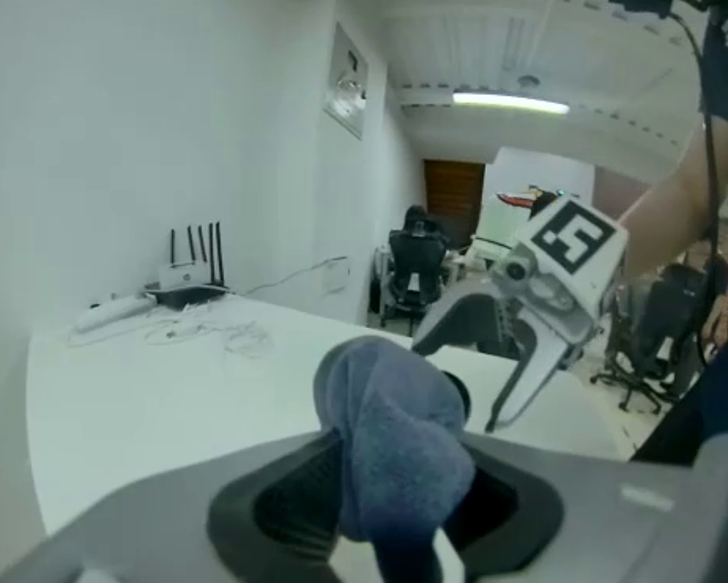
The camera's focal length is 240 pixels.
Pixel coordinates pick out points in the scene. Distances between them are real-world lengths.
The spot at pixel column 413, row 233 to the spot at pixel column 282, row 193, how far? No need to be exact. 41 inches
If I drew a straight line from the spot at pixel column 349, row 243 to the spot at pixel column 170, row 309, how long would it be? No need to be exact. 44 inches
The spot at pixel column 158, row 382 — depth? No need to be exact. 11 inches
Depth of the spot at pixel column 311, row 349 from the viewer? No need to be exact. 17 inches
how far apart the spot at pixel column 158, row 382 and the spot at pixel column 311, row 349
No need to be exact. 11 inches
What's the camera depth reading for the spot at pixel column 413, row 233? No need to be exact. 71 inches
